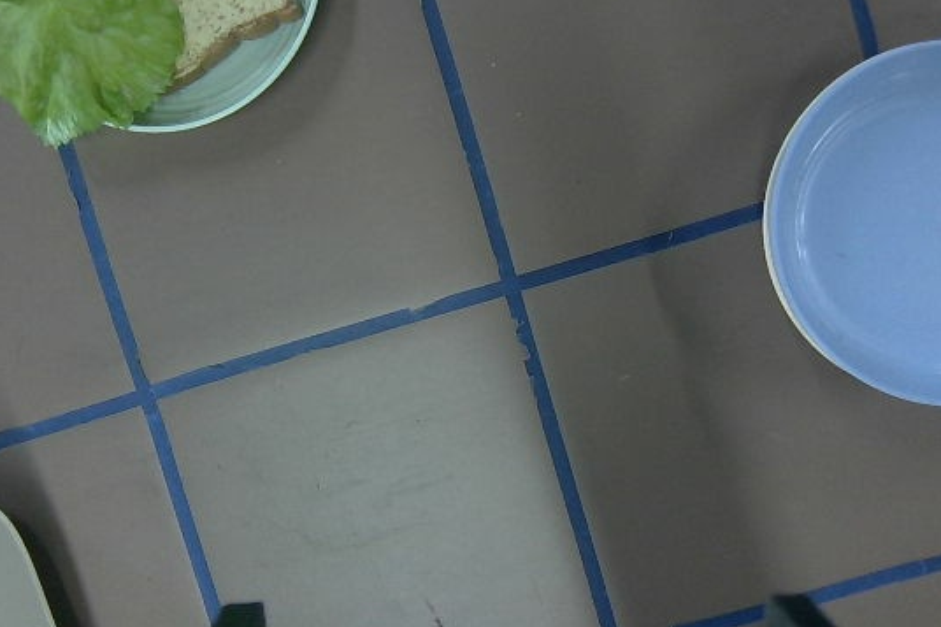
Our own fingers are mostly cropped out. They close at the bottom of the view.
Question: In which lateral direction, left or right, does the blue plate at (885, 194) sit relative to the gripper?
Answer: right

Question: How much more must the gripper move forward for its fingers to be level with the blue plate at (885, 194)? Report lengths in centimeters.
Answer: That'd be 33.5 cm.

